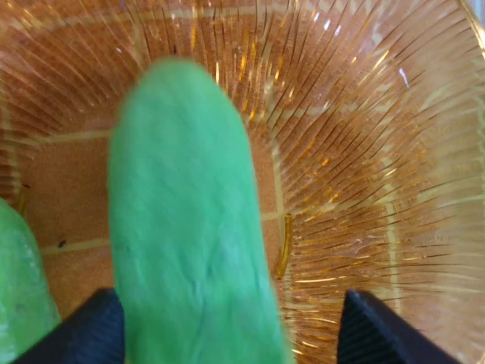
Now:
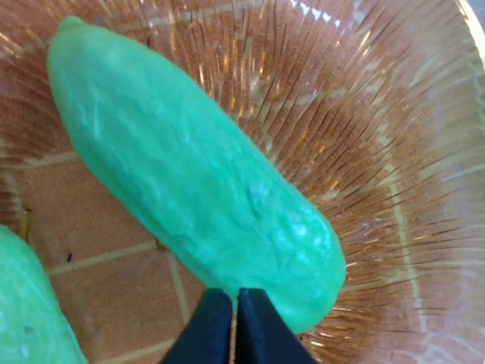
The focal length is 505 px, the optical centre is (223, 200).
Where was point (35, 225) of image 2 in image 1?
[31, 203]
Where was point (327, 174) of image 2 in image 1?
[328, 186]
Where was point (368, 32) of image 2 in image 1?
[384, 54]
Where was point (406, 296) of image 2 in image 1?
hidden
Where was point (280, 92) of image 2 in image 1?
[292, 100]
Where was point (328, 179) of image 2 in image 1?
[328, 191]
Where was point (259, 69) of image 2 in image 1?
[274, 75]
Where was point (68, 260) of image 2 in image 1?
[61, 242]
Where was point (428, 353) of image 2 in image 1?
out of view
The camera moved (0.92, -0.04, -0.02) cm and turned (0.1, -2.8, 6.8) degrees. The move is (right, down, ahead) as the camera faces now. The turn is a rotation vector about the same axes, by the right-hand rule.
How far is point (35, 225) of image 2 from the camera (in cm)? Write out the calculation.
In image 1: (31, 203)
Lens distortion: small
Without the rotation = (31, 203) rotated by (-0.1, 2.8, -6.8) degrees = (60, 225)
Disparity in x = 60 - 35 = 25 px
Pixels from centre = 60 - 223 = -163 px
Depth = (focal length * move right - pixels from centre * move ahead) / disparity = (505 * 0.92 - (-163) * (-0.02)) / 25 = (464.6 - 3.26) / 25 = 461.34 / 25 = 18.5 cm
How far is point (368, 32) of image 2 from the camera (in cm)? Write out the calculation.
In image 1: (384, 54)
Lens distortion: small
Without the rotation = (384, 54) rotated by (-0.1, 2.8, -6.8) degrees = (393, 33)
Disparity in x = 393 - 368 = 25 px
Pixels from centre = 393 - 223 = 170 px
Depth = (focal length * move right - pixels from centre * move ahead) / disparity = (505 * 0.92 - 170 * (-0.02)) / 25 = (464.6 - (-3.4)) / 25 = 468 / 25 = 18.7 cm
